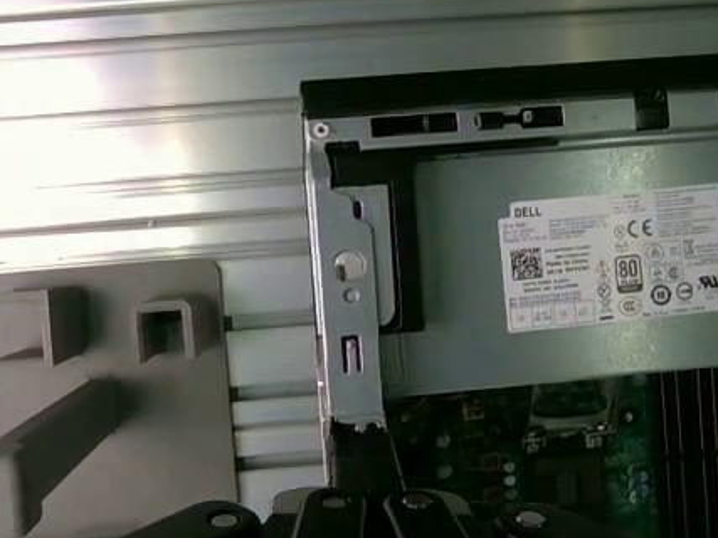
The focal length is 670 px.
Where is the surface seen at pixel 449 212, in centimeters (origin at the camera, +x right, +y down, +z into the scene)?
(2.9, -1.8, 21.7)

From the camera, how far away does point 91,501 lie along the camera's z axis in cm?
36.3

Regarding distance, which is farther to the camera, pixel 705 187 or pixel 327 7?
pixel 327 7

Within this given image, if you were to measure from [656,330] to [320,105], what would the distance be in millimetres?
133

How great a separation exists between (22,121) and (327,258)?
0.816 feet

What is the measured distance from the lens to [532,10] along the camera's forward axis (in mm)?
372

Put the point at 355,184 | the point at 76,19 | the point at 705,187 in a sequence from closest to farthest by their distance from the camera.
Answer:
the point at 355,184
the point at 705,187
the point at 76,19

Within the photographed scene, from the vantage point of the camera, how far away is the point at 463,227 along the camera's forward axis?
0.218m

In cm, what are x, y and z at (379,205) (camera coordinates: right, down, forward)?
(0.6, -1.9, 20.3)

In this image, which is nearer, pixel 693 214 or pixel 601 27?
pixel 693 214

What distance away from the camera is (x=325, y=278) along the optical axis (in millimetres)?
200

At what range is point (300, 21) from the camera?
36.5cm

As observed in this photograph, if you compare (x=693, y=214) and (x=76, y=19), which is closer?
(x=693, y=214)

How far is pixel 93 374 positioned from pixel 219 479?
91 millimetres

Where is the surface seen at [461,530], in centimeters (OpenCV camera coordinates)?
(1.6, 4.2, 10.8)

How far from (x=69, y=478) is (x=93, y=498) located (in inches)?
0.67

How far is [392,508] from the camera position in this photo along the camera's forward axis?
0.118 metres

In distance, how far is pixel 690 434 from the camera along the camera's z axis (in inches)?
14.63

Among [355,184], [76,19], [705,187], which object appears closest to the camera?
[355,184]

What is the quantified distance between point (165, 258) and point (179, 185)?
0.041 meters

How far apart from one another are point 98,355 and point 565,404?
0.256 m

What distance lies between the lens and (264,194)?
0.369 m

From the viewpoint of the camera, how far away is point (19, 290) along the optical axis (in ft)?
1.160
